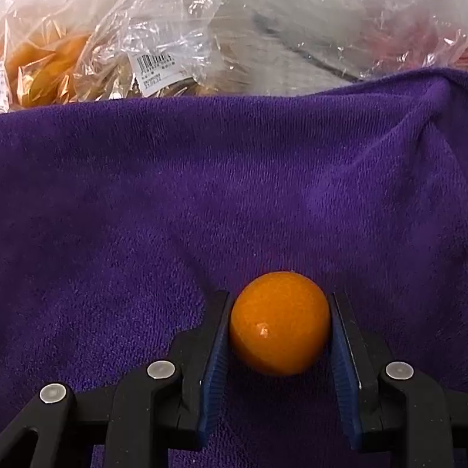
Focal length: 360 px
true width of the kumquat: 2.9 cm
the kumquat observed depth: 9.8 cm
